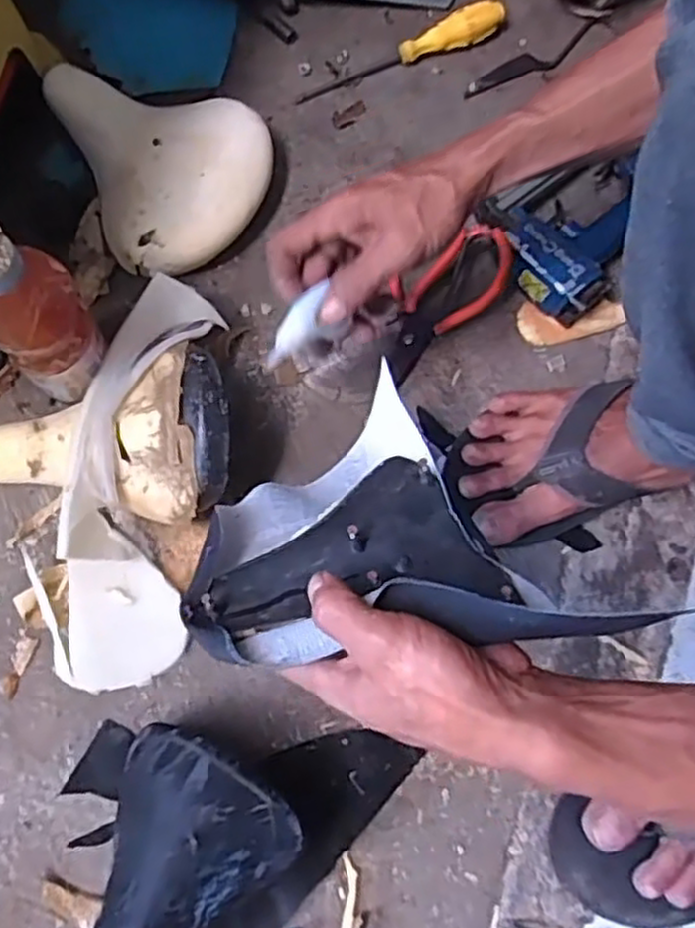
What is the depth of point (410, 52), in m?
0.686
